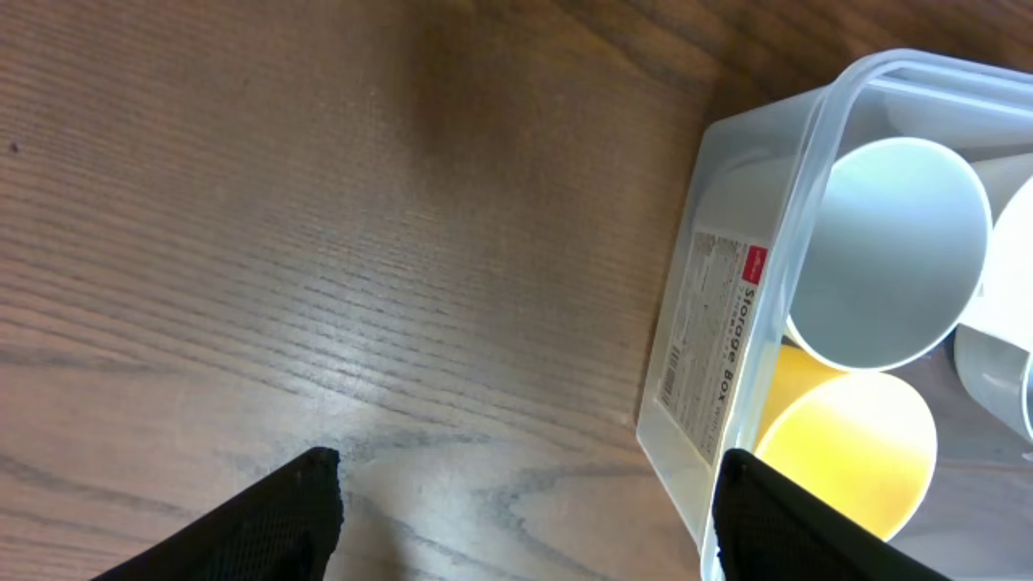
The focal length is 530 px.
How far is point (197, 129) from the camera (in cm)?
20.6
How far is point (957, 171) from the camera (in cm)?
16.5
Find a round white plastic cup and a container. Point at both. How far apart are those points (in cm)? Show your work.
Round white plastic cup: pixel (894, 259), depth ≈ 20.1 cm
Container: pixel (953, 102), depth ≈ 15.9 cm
Difference across the image ≈ 4.7 cm
Depth difference = 20.1 − 15.9 = 4.2 cm
Total distance = √(difference across the image² + depth difference²) = √(4.7² + 4.2²) = 6.3 cm
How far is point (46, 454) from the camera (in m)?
0.23
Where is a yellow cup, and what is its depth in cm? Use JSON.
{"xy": [848, 428], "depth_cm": 19.8}
